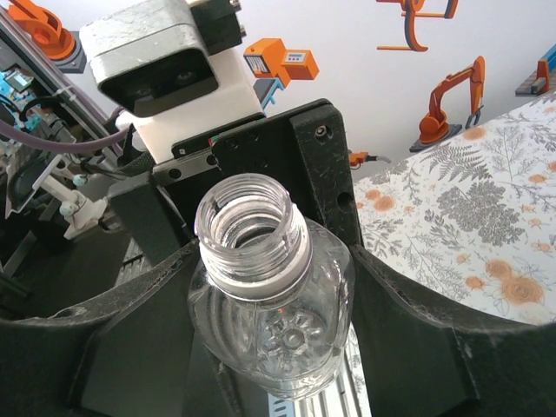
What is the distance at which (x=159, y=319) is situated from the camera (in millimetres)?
92

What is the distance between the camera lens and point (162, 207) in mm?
153

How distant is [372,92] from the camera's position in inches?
28.10

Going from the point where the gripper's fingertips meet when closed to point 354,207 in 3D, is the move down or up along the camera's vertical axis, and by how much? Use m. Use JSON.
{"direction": "up", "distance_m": 0.019}

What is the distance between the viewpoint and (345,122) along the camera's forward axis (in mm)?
753

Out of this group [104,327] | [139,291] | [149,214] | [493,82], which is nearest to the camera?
[104,327]

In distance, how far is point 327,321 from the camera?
11.6 cm

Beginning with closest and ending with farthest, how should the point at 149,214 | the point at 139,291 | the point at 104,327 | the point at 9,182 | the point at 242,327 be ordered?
the point at 104,327 → the point at 139,291 → the point at 242,327 → the point at 149,214 → the point at 9,182

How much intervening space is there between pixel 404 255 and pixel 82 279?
2.904 meters

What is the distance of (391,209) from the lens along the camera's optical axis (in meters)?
0.663

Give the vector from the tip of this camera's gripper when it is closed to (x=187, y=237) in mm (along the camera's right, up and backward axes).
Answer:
(-44, 4, -19)

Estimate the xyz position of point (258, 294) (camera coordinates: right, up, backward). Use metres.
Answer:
(-0.007, -0.027, -0.106)

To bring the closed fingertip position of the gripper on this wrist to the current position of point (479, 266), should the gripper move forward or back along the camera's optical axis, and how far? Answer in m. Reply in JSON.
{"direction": "forward", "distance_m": 0.352}

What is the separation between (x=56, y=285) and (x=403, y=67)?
327.7cm

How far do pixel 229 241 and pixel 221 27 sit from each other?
85mm

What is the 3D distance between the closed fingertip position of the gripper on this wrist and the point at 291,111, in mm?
64

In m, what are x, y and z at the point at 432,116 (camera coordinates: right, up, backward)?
(0.342, 0.202, -0.761)

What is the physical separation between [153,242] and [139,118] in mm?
59

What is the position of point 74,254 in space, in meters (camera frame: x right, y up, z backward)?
(-1.939, -0.451, -3.200)

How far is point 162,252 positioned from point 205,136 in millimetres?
59

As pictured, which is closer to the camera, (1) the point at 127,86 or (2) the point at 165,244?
(1) the point at 127,86

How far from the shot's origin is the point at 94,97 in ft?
2.206

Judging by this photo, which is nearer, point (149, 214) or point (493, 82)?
point (149, 214)

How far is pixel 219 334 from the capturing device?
11.5 centimetres

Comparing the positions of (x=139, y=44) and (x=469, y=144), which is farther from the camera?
(x=469, y=144)

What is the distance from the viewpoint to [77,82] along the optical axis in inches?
25.63

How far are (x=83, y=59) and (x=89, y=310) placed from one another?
2.317ft
